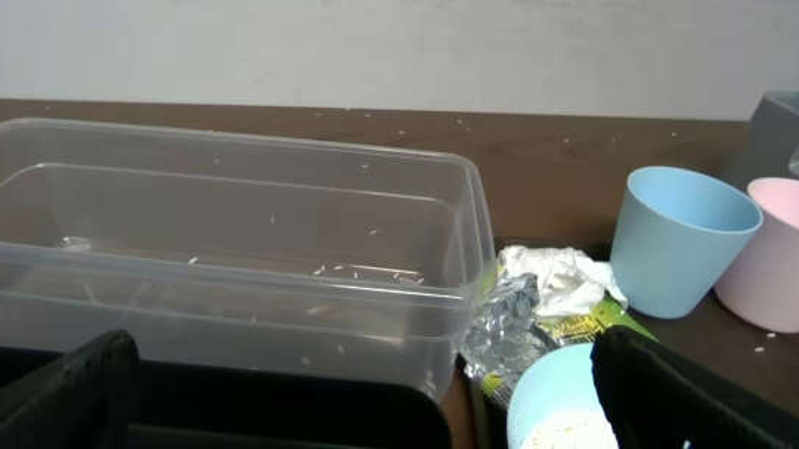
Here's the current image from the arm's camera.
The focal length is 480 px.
If the camera panned right, would the pale pink cup at x=776, y=287's distance from the centre of the view grow? Answer in JSON. Answer: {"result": "no"}
If the image were rotated 180 degrees, which side would the small bowl at x=557, y=383 be on, left or right? Answer in JSON. Answer: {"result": "left"}
Scanning sideways across the image, starting from which edge, right or left, would the pale pink cup at x=776, y=287 turn up later? Answer in JSON. Answer: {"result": "left"}
